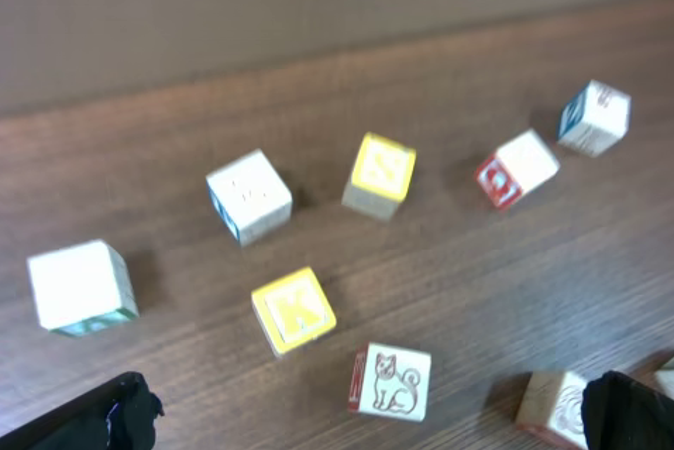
Reading the image from left to right, which do you come to first, the yellow cube at (292, 308) or the white cube at (79, 274)? the white cube
Which vertical edge of the frame is the closest one to the white cube at (79, 274), left or right? left
